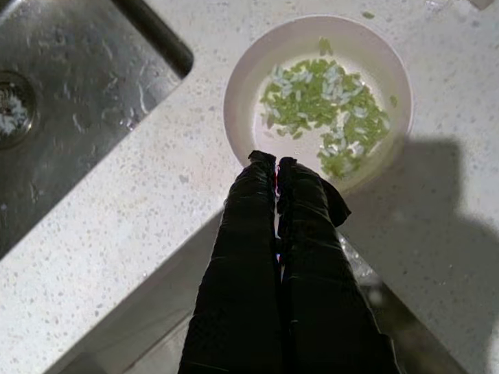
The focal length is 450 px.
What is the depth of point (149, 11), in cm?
37.5
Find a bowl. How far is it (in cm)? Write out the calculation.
Location: (287, 44)
Edge pixels: (232, 73), (410, 125)
Apparent span = sqrt((410 - 232)**2 + (125 - 73)**2) = 185 px
Physical span ~ 11.9 cm
Distance from the camera = focal length * physical span / apparent span = 450 * 11.9 / 185 = 28.9 cm
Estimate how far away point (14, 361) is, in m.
0.381
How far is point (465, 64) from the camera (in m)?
0.307
